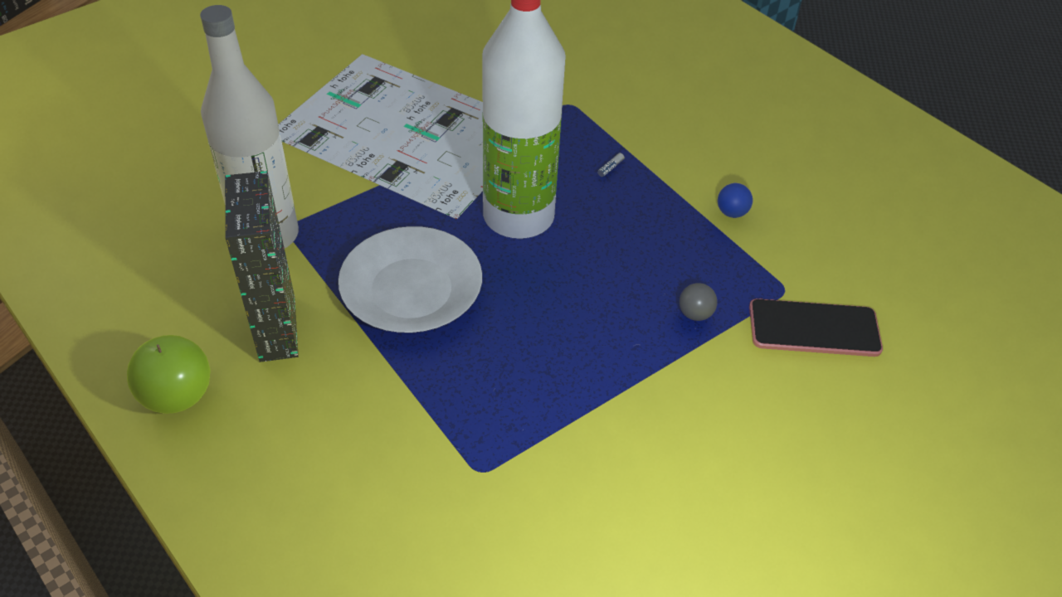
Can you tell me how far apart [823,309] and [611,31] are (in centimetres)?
58.5

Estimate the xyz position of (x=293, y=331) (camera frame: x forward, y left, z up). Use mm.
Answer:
(1074, 250, -34)

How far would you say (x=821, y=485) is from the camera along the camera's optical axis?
1.016m

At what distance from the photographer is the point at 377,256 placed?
1186 mm

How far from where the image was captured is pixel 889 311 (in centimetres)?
117.1

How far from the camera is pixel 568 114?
4.547ft

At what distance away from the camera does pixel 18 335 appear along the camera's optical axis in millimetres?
2164

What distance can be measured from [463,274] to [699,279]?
0.903 feet

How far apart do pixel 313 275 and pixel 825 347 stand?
0.584m

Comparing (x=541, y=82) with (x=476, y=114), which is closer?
(x=541, y=82)

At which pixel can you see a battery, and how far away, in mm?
(611,164), 1306 mm

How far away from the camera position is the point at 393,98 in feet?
4.579

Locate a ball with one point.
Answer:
(735, 200)

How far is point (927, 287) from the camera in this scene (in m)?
1.198

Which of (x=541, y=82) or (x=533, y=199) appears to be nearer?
(x=541, y=82)

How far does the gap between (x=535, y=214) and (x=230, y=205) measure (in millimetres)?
371

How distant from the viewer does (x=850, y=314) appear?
1.154 m

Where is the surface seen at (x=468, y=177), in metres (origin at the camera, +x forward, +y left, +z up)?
(1.296, 0.080, 0.154)
